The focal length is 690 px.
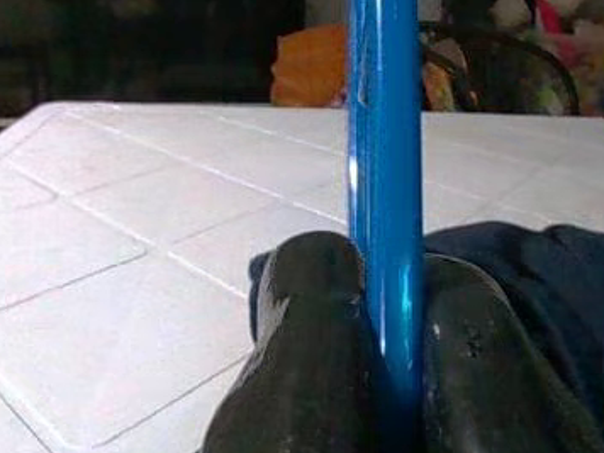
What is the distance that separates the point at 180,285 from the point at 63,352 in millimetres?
90

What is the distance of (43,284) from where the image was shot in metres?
0.427

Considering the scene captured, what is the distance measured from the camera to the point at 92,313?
0.395 metres

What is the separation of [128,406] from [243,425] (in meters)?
0.271

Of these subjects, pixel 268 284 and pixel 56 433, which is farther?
pixel 56 433

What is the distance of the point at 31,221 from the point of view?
0.517 meters

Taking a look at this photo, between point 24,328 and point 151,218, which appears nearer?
point 24,328

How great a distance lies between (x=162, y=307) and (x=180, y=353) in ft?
0.172

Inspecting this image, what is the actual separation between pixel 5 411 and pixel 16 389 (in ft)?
0.054

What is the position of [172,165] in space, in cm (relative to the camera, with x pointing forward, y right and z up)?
(64.7, -12.0, 5.7)

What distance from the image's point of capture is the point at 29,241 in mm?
485

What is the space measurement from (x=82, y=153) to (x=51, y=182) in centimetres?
8.5

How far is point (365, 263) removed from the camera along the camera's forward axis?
0.083 meters

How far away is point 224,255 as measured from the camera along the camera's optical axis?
1.551 ft

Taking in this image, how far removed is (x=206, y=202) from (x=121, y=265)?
0.125 metres

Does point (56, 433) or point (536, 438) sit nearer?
point (536, 438)

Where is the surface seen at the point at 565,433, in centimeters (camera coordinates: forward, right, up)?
(6.0, 2.4, -1.9)

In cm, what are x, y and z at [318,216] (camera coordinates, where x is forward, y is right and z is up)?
(53.9, 1.3, 0.8)

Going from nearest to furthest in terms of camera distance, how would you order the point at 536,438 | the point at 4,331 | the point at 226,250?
the point at 536,438 → the point at 4,331 → the point at 226,250

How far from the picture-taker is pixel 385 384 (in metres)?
0.075

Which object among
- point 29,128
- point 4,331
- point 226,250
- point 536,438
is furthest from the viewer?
point 29,128

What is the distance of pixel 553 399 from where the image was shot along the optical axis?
0.208 feet

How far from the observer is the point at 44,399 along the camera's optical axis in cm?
32.1
